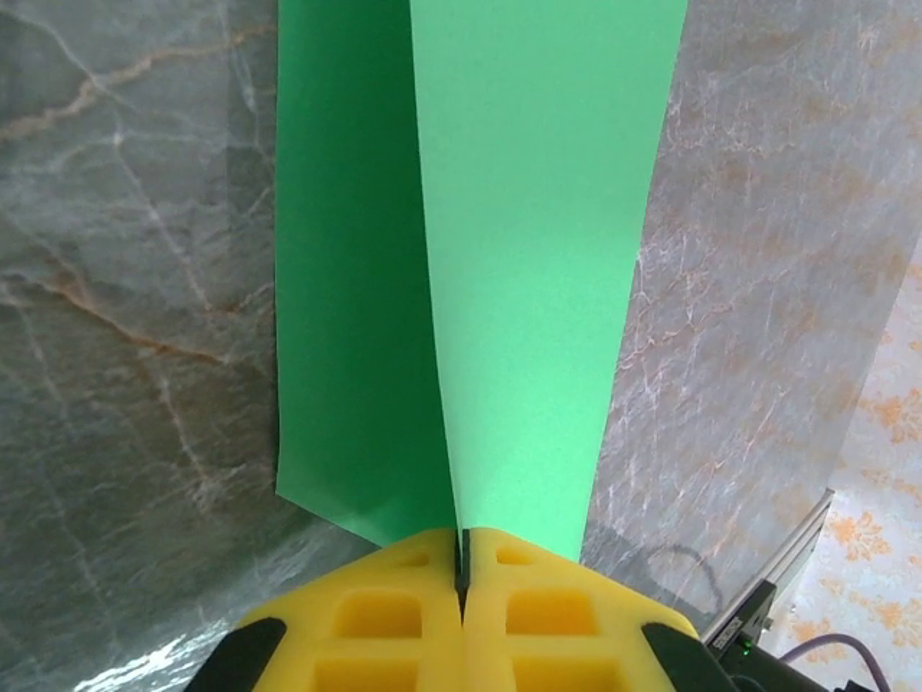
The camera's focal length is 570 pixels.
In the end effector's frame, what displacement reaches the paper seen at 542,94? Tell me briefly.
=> The paper seen at 542,94 is 0.015 metres to the right, 0.069 metres up and 0.046 metres forward.
